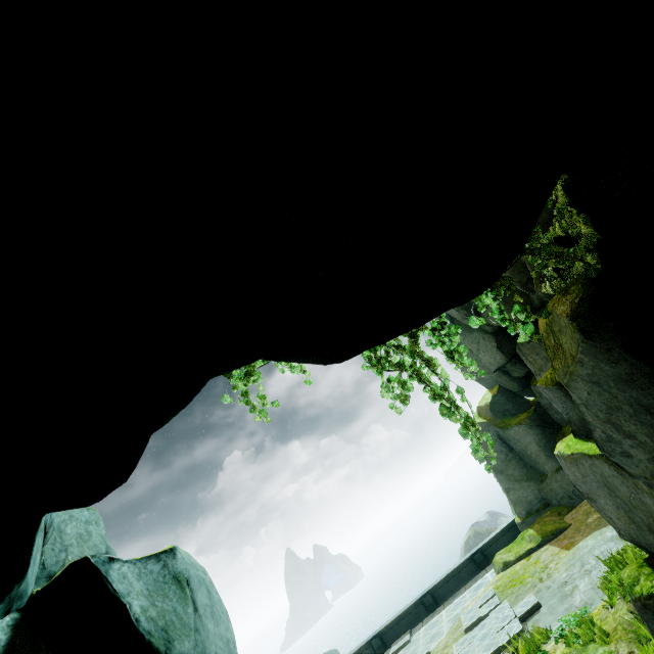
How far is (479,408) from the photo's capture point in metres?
20.2

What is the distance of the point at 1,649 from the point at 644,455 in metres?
6.43

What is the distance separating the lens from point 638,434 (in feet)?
13.8

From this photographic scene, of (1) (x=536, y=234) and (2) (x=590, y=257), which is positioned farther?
(1) (x=536, y=234)

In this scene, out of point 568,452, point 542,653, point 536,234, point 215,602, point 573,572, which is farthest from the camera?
point 573,572

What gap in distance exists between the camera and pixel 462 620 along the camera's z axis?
12.1m

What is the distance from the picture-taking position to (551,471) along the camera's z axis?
16.2m

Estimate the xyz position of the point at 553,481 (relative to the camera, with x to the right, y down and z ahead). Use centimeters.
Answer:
(1112, 760, 1606)

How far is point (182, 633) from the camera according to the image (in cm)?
245

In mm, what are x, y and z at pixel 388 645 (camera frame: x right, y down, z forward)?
(3424, 17628, 18109)

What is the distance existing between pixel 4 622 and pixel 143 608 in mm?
790

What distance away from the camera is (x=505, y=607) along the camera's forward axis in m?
10.9

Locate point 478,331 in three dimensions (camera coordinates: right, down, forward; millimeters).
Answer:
(8614, 261, 18562)

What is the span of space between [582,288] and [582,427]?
2.68 metres

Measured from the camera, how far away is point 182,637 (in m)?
2.42

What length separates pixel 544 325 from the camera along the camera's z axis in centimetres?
544

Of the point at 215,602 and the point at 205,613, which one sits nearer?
the point at 205,613

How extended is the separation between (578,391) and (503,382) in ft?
54.1

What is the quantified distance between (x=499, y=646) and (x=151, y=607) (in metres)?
11.4

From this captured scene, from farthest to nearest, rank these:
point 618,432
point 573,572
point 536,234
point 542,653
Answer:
point 573,572 → point 542,653 → point 536,234 → point 618,432

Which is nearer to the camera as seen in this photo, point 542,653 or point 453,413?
point 453,413

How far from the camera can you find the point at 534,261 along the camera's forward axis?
5.00m

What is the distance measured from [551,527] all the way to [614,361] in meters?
13.7
